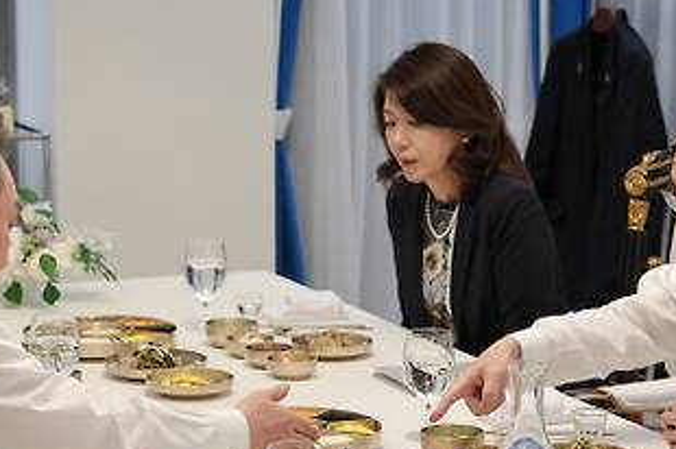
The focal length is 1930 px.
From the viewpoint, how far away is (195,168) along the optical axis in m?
5.65

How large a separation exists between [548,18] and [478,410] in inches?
135

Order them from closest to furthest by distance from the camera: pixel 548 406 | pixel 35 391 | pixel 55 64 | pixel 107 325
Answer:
pixel 35 391
pixel 548 406
pixel 107 325
pixel 55 64

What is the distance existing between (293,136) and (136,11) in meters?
0.79

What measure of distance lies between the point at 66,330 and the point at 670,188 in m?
1.41

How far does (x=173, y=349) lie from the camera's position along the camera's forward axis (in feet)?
11.4

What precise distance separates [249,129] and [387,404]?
8.60ft

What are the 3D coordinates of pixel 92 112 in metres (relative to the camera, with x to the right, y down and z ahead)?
(-0.70, -0.32, 5.51)

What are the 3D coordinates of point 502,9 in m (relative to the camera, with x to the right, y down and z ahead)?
(0.53, -0.69, 6.26)

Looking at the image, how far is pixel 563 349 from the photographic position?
3.32 metres

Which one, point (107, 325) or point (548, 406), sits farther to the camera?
point (107, 325)

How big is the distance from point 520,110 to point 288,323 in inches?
106

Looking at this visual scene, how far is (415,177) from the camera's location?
4.14m

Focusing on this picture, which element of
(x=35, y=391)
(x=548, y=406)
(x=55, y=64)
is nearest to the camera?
(x=35, y=391)

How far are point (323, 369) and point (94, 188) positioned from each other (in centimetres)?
222

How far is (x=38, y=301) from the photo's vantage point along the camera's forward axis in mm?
4122

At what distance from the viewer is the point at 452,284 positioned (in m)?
4.13

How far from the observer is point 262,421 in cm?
259

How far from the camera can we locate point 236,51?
18.6ft

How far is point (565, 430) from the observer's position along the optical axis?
2.97 metres

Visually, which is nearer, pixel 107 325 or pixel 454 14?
pixel 107 325

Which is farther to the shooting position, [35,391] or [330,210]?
[330,210]

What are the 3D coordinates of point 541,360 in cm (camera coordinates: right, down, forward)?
(35, 23, 328)
